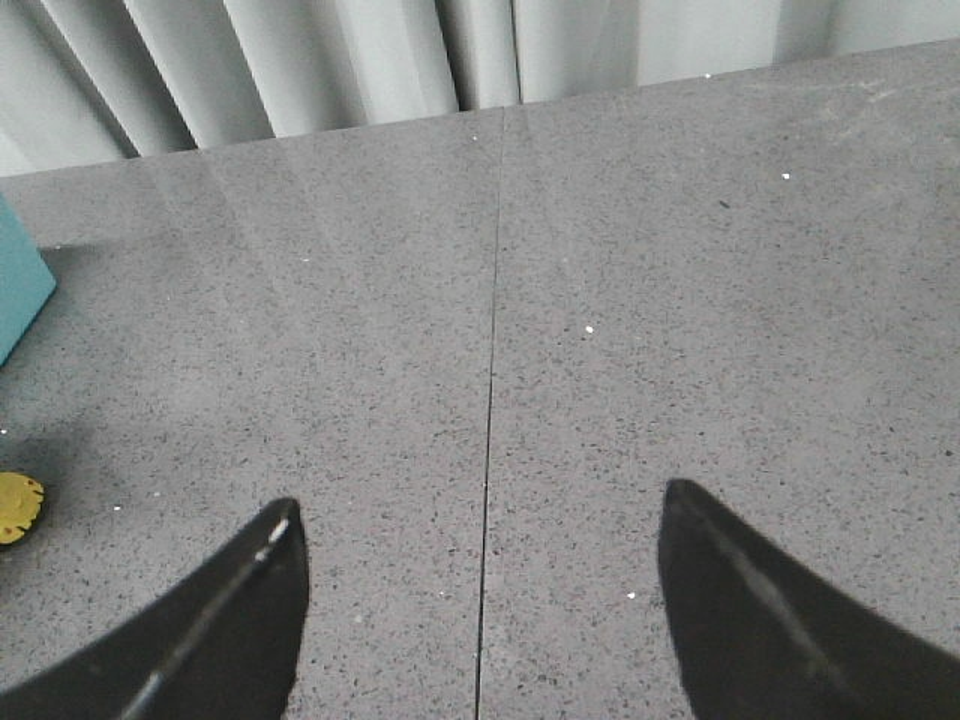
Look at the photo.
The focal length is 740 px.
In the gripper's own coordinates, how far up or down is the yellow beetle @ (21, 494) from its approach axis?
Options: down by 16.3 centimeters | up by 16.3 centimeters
down by 16.3 centimeters
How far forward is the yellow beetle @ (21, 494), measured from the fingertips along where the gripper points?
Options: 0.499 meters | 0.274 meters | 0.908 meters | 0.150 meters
0.274 meters
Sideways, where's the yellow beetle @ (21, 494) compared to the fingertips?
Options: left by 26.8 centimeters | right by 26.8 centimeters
left by 26.8 centimeters
